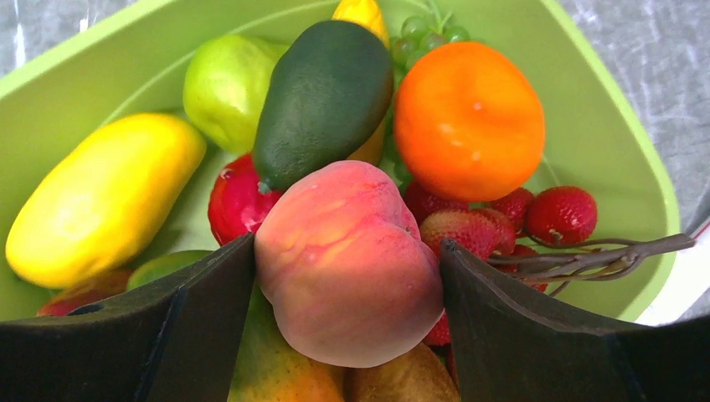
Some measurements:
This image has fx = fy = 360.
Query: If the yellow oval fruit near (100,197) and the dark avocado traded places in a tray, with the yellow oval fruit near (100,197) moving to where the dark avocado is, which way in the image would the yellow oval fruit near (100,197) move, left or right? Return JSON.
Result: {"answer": "right"}
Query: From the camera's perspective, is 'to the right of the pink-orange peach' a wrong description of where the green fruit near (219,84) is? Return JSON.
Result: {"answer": "yes"}
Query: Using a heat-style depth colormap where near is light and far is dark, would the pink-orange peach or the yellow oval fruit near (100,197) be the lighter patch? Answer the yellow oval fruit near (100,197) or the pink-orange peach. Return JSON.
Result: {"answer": "the pink-orange peach"}
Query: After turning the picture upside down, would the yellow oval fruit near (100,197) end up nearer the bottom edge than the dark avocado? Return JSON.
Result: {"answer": "no"}
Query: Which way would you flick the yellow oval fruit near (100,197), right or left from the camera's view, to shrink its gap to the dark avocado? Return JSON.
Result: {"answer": "right"}
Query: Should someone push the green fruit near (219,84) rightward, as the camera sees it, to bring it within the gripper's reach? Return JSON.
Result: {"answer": "yes"}
